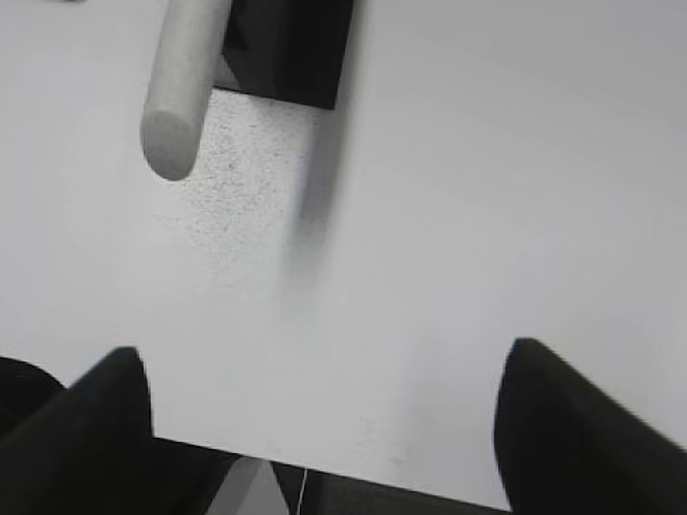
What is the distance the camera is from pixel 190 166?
0.221m

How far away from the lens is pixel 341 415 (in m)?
0.356

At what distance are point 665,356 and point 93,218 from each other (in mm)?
301

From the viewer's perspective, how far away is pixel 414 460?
35.5 centimetres

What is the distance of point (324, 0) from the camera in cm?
35.7

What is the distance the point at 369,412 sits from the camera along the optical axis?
1.167ft

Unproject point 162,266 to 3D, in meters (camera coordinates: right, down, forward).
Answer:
(-0.094, 0.005, 0.359)

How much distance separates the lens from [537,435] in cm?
10.3

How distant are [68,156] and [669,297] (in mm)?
318

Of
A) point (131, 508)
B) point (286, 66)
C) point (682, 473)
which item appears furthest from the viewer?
point (286, 66)

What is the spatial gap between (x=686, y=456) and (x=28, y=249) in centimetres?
34.5

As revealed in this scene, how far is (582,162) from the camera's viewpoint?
35.7 centimetres

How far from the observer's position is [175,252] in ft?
1.178

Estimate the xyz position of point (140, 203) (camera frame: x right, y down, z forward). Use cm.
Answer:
(-10.6, -2.8, 36.0)

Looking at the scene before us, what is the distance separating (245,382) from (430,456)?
0.102 m

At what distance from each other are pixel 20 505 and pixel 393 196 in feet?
0.975

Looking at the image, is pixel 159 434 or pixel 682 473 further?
pixel 159 434

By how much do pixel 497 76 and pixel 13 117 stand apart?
254 mm

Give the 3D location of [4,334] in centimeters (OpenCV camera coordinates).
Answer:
(-17.6, 4.0, 35.9)

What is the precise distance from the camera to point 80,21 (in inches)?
14.33

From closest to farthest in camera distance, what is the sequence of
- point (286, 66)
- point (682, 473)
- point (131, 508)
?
point (682, 473), point (131, 508), point (286, 66)

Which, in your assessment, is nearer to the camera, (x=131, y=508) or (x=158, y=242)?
(x=131, y=508)
